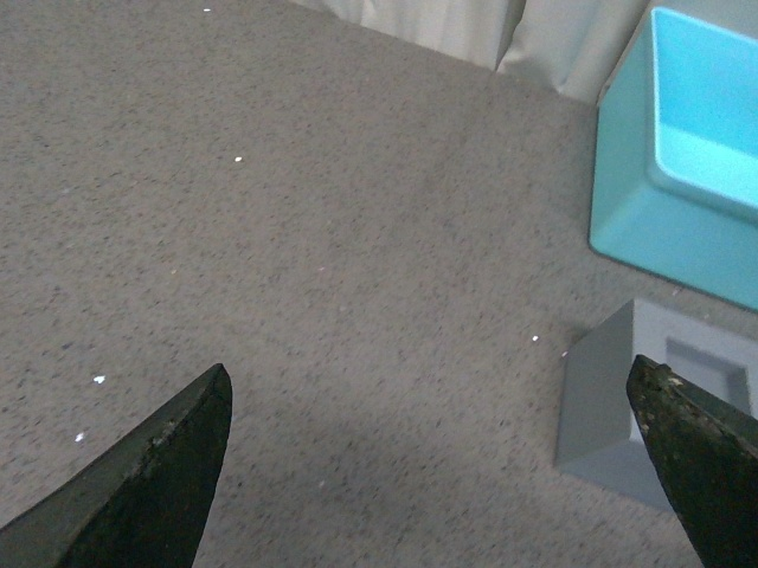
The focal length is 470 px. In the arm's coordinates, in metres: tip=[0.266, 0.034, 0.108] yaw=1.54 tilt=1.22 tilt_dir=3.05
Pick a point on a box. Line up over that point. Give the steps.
Box: at (675, 194)
Going straight down, the gripper lands at: (331, 559)
Error right in the image ~ 0.215 m
Error up in the image ~ 0.212 m
Image right, in the arm's axes = (cos(yaw), sin(yaw)) = (cos(1.54), sin(1.54)) = (0.031, 1.000)
Image up, in the arm's axes = (-sin(yaw), cos(yaw)) = (-1.000, 0.031)
Move = error right * image right + error up * image up = 0.215 * (0.031, 1.000) + 0.212 * (-1.000, 0.031) = (-0.205, 0.222) m
Target = tip + move = (0.266, 0.034) + (-0.205, 0.222) = (0.061, 0.256) m
Length of the move = sqrt((-0.205)**2 + 0.222**2) = 0.302 m
Lined up to begin with (within 0.02 m)? 0.302 >= 0.02, so no
